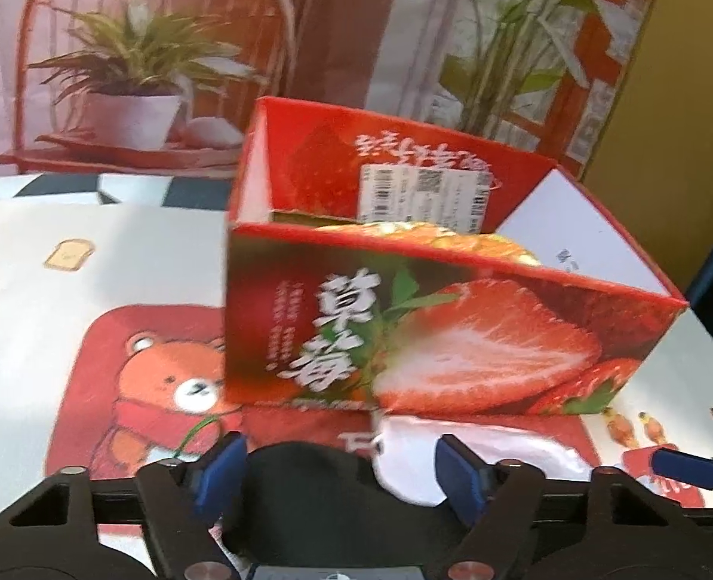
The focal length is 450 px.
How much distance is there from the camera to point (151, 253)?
36.6cm

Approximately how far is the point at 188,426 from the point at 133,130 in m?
0.496

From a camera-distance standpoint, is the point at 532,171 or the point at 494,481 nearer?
the point at 494,481

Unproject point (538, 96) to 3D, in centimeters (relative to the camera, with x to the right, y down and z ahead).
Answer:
(27.9, -30.2, 60.4)

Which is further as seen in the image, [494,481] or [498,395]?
[498,395]

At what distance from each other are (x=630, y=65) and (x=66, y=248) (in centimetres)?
81.4

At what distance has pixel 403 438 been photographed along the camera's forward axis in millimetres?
256

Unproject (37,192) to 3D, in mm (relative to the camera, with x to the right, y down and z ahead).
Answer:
(-366, -124, 416)

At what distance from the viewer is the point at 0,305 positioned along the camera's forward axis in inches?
10.81

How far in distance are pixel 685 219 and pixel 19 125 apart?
3.611 feet

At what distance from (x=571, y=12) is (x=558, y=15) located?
23 millimetres

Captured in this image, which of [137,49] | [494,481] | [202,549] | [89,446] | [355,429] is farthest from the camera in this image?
[137,49]

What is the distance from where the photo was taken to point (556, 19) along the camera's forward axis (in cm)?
52.3

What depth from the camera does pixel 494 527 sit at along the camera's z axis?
2.71 inches

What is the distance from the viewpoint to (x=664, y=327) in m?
0.267

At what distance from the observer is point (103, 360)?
0.874 feet

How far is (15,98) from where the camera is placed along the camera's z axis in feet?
1.565

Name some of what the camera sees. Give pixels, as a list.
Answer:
- black eye mask (323, 506)
- white pouch (521, 445)
